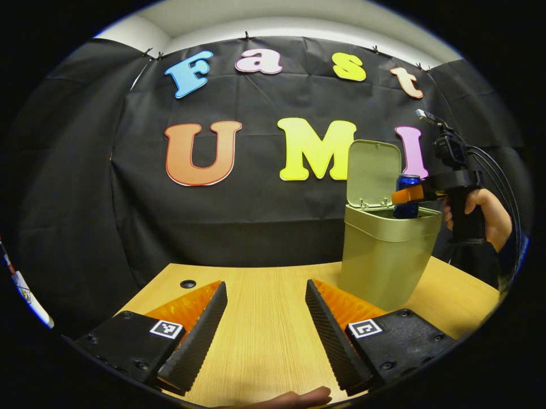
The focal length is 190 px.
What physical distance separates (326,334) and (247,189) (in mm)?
559

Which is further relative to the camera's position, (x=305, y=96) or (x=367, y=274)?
(x=305, y=96)

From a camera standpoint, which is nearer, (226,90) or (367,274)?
(367,274)

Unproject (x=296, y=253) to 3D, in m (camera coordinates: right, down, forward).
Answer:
(0.085, 0.202, 0.641)

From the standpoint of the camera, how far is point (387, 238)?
265 mm

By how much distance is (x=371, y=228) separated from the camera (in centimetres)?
29.9

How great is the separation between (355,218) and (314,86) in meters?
0.645

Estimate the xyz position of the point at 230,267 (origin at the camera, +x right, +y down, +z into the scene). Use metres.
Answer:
(-0.155, 0.258, 0.610)

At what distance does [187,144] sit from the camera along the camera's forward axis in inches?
22.09

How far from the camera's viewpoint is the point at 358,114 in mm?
587

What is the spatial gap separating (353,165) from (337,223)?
1.078ft

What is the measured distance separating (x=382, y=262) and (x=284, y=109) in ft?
2.101

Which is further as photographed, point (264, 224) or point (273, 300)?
point (264, 224)

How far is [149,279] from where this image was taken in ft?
1.880

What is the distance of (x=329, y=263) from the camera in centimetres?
62.0

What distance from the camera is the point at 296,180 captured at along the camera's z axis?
621 millimetres

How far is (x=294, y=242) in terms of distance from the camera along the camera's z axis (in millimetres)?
636

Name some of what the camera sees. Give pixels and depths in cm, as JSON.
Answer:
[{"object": "table", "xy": [260, 335], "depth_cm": 27.8}, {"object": "can", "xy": [406, 211], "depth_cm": 29.7}]
